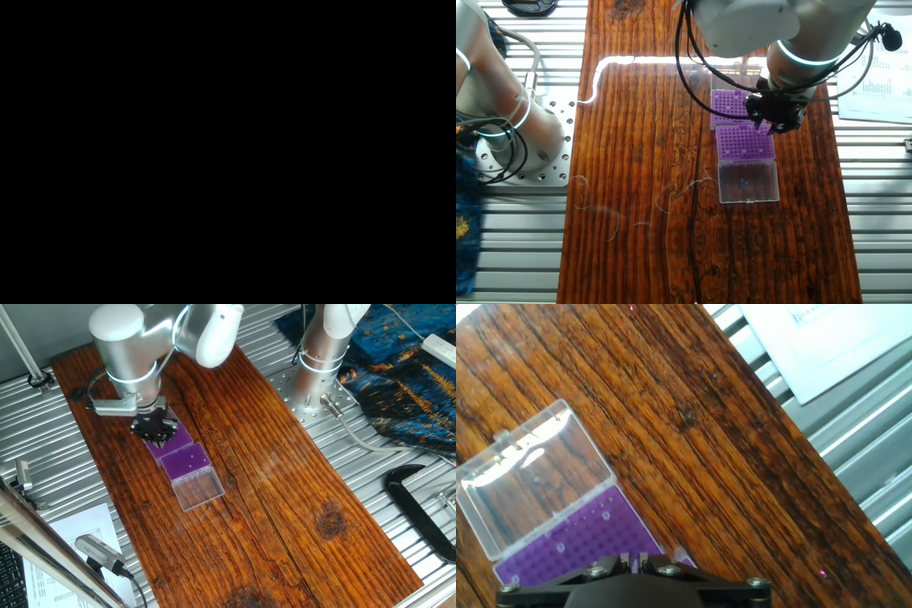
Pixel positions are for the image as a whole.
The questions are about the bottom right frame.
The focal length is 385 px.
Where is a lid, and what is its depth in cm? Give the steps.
Pixel: (532, 488)
Edge pixels: (466, 520), (589, 438)
Size in pixels = sqrt((589 - 466)**2 + (520 - 438)**2) = 148 px
Actual size ~ 12.7 cm
Depth = focal length * actual size / size in pixels = 385 * 12.7 / 148 = 33.0 cm
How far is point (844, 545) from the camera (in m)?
0.356
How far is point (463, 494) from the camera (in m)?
0.348
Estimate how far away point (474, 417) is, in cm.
36.3
